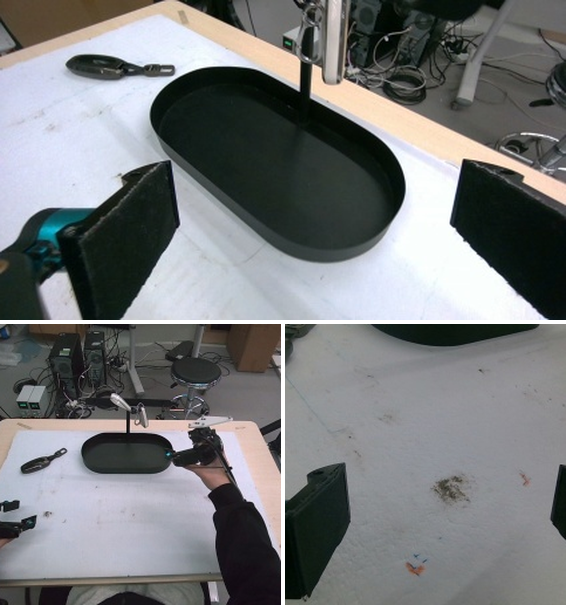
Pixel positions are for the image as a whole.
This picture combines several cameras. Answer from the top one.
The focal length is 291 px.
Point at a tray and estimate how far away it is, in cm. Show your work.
Pixel: (274, 168)
Edges: (160, 92), (386, 227)
Size in the image = sqrt((386 - 160)**2 + (227 - 92)**2) = 263 px
Actual size ~ 29.3 cm
Distance = focal length * actual size / size in the image = 291 * 29.3 / 263 = 32.4 cm
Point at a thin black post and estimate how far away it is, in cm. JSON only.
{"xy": [304, 74], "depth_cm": 29.5}
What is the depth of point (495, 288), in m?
0.23
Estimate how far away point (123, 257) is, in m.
0.07
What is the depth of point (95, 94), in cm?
38.7
